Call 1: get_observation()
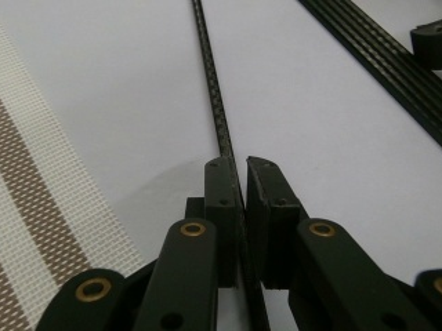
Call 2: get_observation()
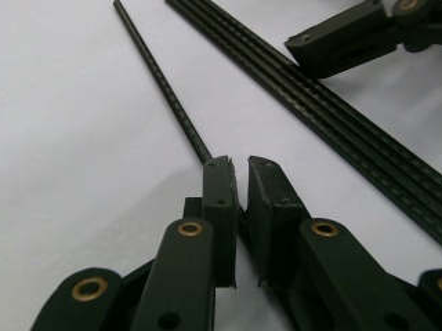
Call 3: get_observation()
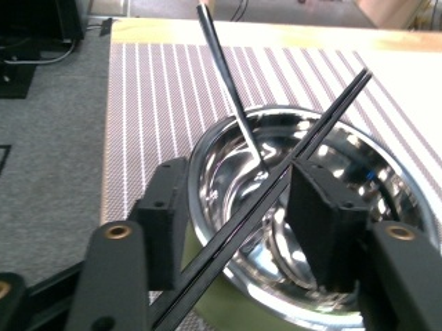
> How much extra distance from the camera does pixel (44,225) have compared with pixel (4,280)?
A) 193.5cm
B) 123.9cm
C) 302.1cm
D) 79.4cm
D
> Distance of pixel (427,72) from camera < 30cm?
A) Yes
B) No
B
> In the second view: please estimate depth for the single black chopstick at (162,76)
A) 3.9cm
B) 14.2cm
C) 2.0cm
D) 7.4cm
B
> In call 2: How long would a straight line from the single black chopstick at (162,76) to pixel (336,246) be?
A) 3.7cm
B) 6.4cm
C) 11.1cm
C
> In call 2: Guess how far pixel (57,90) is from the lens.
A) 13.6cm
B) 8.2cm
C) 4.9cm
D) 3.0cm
A
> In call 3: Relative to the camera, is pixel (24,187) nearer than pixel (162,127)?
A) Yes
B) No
B
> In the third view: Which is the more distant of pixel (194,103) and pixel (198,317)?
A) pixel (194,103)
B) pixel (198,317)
A
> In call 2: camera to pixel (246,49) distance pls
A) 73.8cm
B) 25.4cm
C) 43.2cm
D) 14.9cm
D
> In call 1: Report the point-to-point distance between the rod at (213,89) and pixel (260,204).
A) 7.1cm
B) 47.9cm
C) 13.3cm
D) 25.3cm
A
